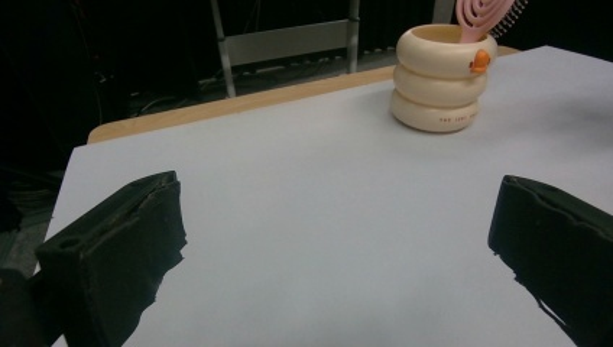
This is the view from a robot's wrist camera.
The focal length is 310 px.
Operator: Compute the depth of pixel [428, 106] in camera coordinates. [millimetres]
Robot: Pixel [428, 106] sits about 340 mm away.
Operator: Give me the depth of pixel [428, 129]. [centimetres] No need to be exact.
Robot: 35 cm from the camera.
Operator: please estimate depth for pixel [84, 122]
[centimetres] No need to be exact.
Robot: 112 cm from the camera.
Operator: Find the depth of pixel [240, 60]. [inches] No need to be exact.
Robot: Roughly 66 in from the viewpoint.
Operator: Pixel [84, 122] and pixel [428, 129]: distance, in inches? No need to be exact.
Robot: 48 in
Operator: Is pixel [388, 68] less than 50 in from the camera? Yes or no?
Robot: yes
